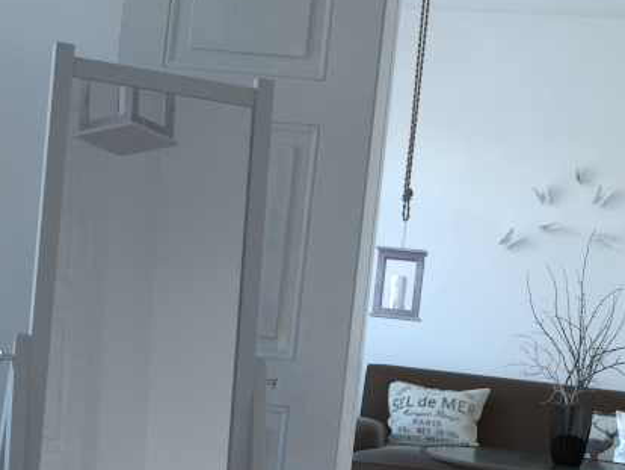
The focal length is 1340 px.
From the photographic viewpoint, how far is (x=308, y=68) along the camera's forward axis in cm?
346

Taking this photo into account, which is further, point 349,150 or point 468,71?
point 468,71

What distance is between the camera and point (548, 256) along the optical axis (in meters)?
7.36

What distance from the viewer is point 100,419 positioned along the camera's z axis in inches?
105

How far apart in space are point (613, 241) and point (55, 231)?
16.8 ft

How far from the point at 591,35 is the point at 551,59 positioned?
0.24 meters

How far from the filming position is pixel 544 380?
288 inches

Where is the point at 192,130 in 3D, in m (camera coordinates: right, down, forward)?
(-0.25, -0.22, 2.83)

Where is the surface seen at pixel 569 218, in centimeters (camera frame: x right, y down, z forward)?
(137, -8, 737)

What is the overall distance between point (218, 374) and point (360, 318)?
0.91m

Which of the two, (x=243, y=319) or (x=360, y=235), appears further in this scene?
(x=360, y=235)

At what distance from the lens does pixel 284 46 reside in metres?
3.46

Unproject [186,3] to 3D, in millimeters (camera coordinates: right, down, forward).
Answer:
(-326, -594, 3478)

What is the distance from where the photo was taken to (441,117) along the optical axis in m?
7.53

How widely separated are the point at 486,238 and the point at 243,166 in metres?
4.68

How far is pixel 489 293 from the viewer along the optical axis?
7.40 meters

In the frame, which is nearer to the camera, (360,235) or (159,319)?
(159,319)

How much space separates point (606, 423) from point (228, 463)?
14.2 ft

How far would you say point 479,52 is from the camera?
752 centimetres

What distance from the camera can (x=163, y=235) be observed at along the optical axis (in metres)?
2.77

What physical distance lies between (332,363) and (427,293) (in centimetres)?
409

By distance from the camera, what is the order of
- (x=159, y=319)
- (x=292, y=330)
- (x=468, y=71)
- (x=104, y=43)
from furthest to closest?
(x=468, y=71)
(x=104, y=43)
(x=292, y=330)
(x=159, y=319)

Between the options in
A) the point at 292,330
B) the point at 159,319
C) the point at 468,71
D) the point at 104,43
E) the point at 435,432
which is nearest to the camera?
the point at 159,319
